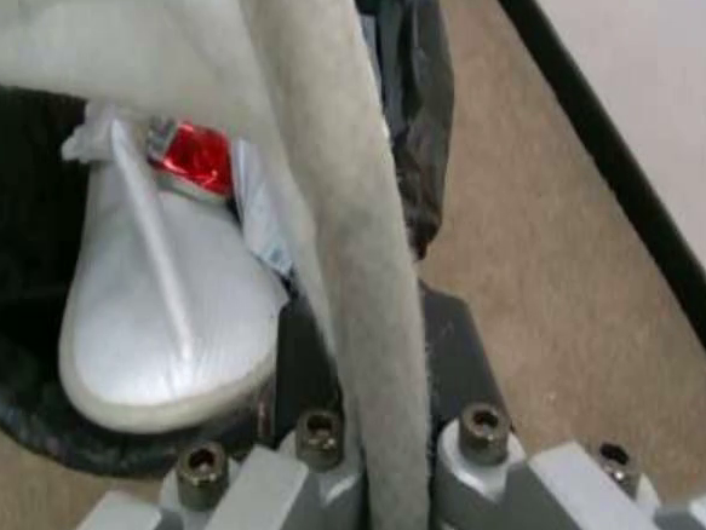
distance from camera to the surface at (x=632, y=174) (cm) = 92.9
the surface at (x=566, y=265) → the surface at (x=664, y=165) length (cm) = 19.1
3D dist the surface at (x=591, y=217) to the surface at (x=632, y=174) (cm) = 8.3
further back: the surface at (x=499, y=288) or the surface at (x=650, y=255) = surface at (x=650, y=255)
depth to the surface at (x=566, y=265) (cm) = 85.4
